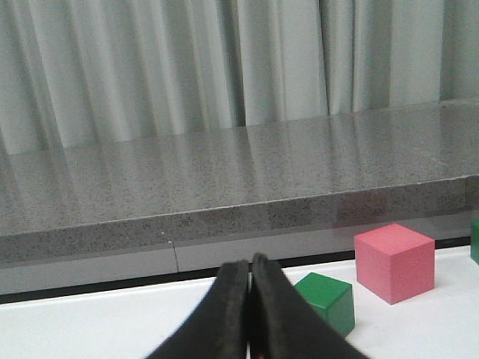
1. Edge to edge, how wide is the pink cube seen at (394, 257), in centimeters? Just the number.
8.1
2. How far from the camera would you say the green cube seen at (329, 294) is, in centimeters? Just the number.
40.9
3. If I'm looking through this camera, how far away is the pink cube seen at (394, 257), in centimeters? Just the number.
44.8
